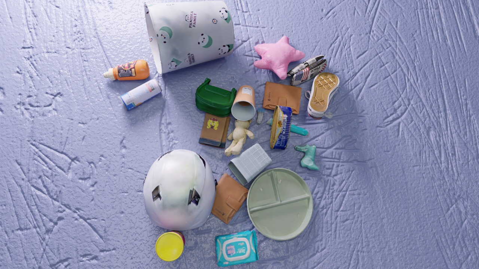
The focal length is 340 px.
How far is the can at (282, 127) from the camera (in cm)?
115.4
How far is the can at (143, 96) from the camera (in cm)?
114.5
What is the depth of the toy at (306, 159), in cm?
117.6
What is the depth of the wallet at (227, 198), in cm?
110.7
